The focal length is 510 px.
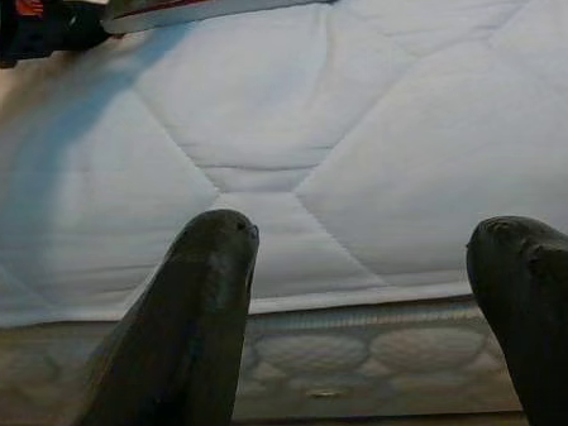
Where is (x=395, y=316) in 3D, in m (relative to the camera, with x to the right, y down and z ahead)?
(0.059, 0.055, 0.271)

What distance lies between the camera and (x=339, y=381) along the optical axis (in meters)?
0.35

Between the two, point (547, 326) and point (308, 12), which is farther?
point (308, 12)

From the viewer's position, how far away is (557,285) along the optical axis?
6.8cm

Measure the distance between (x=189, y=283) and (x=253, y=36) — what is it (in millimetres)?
234

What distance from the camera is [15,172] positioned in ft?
0.95

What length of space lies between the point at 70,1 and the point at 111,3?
1.01 inches

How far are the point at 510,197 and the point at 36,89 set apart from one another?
0.864 feet

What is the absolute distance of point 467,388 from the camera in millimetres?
351

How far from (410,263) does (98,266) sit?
0.16m

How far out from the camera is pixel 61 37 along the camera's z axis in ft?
0.89

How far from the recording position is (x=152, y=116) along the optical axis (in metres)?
0.28

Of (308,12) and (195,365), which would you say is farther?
(308,12)

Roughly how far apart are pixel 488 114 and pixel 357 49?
74mm

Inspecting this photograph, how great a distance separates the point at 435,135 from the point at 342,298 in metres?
0.09

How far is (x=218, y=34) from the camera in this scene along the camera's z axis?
287 millimetres

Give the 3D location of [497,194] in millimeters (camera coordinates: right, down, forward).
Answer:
(97, -8, 226)

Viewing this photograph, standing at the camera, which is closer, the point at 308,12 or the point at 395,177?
the point at 395,177

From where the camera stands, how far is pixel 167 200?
265mm

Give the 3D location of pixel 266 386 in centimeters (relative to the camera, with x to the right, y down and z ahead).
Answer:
(-1.1, 11.9, 35.9)

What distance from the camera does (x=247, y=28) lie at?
28.3 cm

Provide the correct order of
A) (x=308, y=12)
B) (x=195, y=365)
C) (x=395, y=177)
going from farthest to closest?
(x=308, y=12), (x=395, y=177), (x=195, y=365)

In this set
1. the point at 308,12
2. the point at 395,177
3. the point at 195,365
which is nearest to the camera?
the point at 195,365
